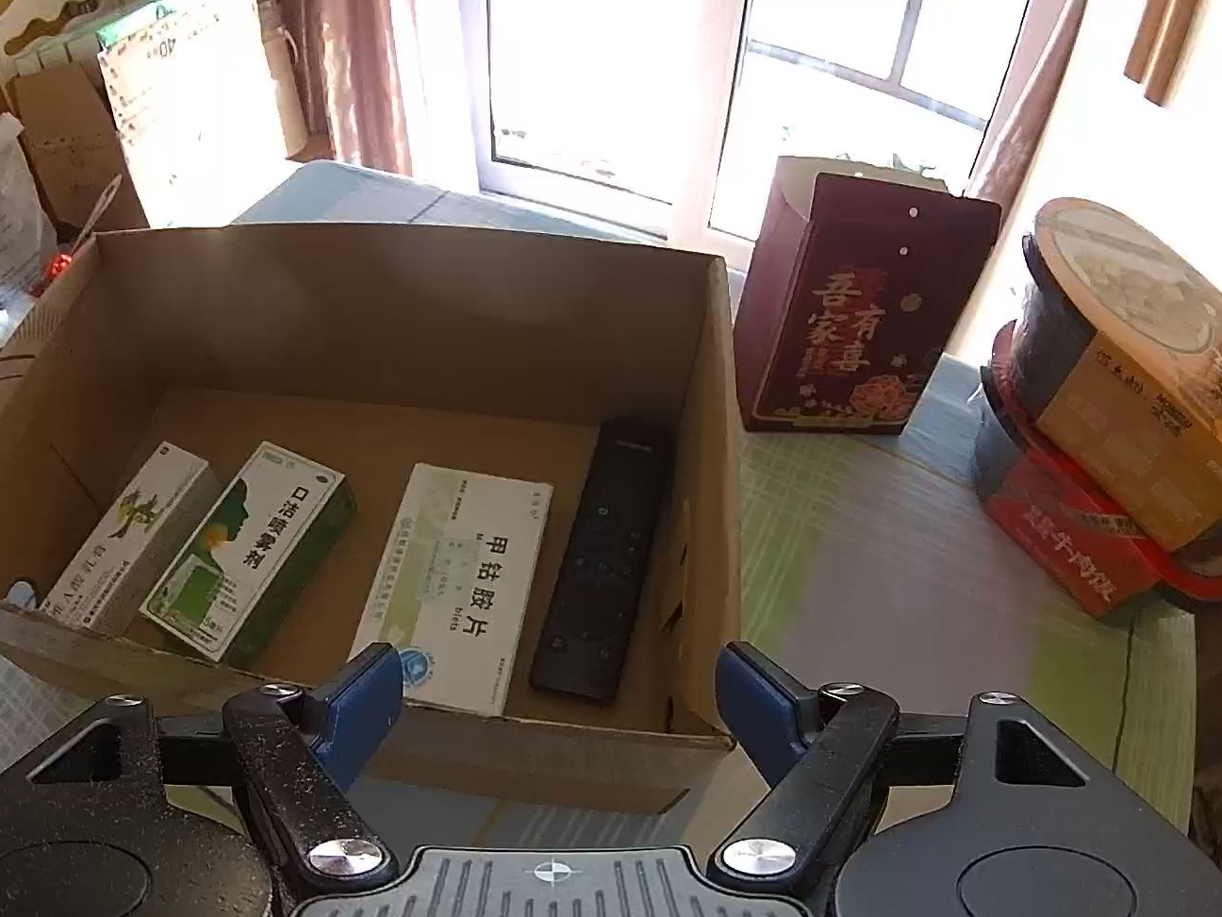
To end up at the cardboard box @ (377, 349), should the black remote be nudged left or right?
left
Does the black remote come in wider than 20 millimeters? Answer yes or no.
Yes
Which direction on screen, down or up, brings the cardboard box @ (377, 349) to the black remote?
down
